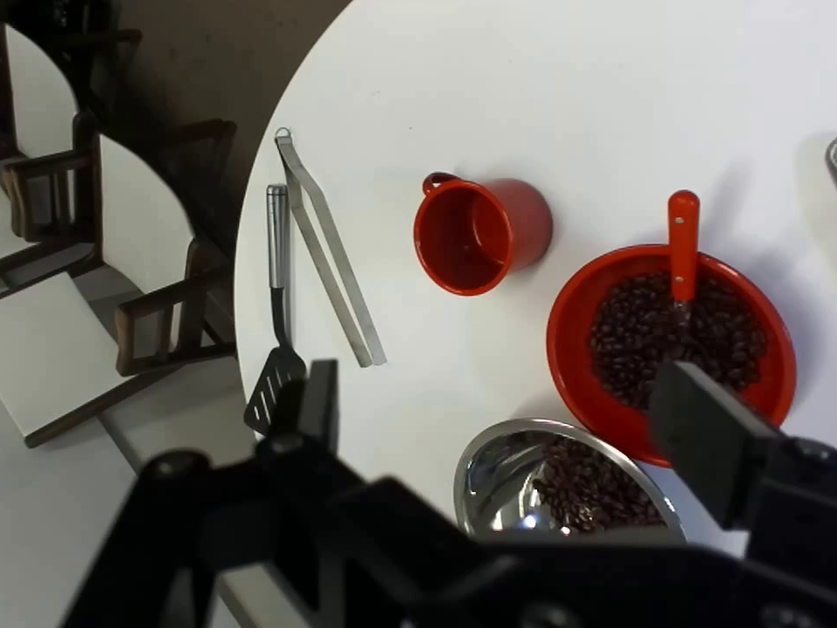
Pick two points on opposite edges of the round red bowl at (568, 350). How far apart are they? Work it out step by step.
Real size ~ 16.5 cm
Edge pixels: (557, 389), (775, 309)
Size in the image = sqrt((775 - 557)**2 + (389 - 309)**2) = 232 px
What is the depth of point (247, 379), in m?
0.910
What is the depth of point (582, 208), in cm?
51.9
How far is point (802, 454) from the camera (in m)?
0.117
